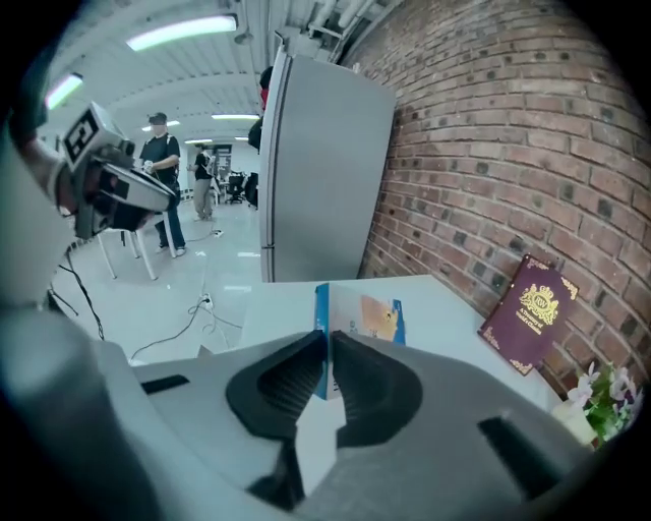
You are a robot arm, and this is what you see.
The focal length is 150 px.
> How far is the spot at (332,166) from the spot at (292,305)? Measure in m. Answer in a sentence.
A straight line from the spot at (332,166) to the spot at (292,305) would be 0.558 m long.
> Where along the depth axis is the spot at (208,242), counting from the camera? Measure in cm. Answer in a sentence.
The spot at (208,242) has a depth from the camera of 195.0 cm.
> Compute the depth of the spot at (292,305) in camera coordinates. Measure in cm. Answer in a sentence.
The spot at (292,305) is at a depth of 30.4 cm.
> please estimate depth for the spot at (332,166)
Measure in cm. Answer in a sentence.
Relative to the camera, the spot at (332,166) sits at a depth of 58.4 cm.
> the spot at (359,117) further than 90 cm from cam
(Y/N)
N
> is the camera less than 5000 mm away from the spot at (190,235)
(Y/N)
Y
